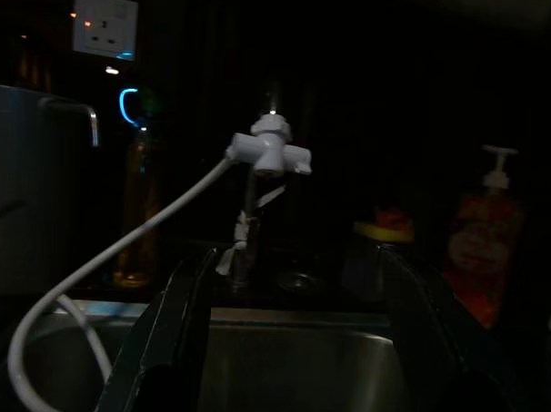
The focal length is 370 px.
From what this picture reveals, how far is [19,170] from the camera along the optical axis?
1.282 feet

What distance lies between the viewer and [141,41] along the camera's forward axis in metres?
0.514

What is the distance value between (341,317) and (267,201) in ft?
0.666

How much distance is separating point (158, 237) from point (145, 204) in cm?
5.8

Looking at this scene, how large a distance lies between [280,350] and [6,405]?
30.3 cm

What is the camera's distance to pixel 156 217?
0.440m

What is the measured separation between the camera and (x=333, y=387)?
1.707 ft

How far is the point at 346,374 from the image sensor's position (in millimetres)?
520

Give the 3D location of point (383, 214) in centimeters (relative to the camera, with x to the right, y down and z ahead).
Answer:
(16.8, 1.3, 57.7)

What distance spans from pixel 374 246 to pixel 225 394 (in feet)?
0.993

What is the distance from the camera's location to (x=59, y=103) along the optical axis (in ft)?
1.277

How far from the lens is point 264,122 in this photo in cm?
36.8

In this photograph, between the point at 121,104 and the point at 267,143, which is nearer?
the point at 267,143

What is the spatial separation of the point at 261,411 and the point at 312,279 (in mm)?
206

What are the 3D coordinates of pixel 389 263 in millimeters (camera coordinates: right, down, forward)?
(31, 15, 99)

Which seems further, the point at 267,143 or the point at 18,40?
the point at 18,40

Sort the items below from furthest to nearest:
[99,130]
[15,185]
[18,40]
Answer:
1. [18,40]
2. [15,185]
3. [99,130]

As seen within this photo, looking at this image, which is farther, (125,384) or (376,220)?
(376,220)

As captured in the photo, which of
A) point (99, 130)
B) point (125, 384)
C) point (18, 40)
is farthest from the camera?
point (18, 40)

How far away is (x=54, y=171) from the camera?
412 mm

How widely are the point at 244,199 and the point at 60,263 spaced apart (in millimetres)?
265

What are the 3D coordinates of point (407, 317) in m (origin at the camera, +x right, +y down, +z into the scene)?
(0.031, 0.026, 0.088)

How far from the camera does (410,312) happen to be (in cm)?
8.6
